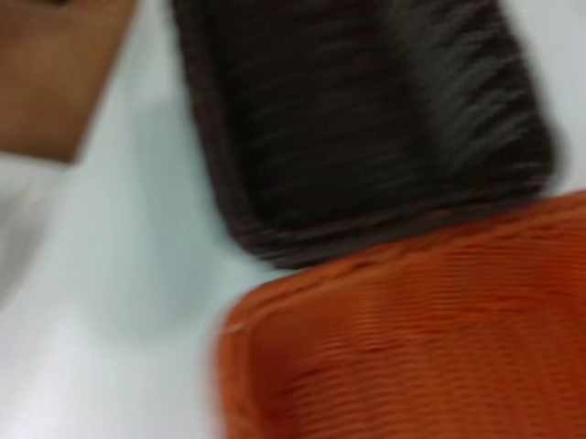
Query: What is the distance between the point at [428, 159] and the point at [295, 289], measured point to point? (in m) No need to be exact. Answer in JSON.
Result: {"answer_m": 0.18}
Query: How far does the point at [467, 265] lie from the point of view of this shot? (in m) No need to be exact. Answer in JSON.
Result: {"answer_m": 0.32}
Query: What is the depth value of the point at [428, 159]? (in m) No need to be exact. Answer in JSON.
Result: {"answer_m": 0.41}
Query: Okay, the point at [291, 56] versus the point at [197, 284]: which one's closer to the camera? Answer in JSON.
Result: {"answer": "point at [197, 284]"}
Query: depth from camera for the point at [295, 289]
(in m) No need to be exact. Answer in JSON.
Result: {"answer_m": 0.29}
